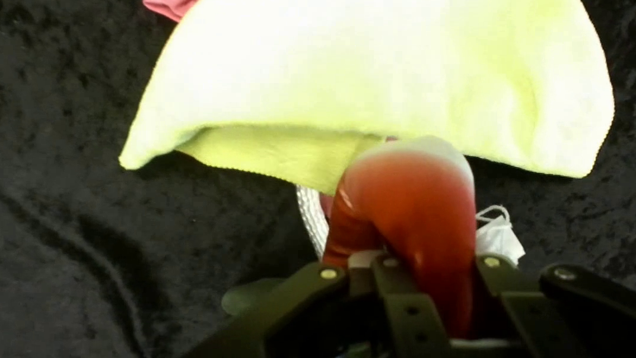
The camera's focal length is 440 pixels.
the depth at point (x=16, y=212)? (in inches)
Approximately 10.4 in.
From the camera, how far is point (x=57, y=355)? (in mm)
Close to 270 mm.
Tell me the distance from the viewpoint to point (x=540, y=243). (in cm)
31.2 cm or so.
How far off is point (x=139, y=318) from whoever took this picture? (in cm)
27.6 cm or so.
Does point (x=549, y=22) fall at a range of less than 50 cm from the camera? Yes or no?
yes
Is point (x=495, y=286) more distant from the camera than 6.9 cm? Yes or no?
yes
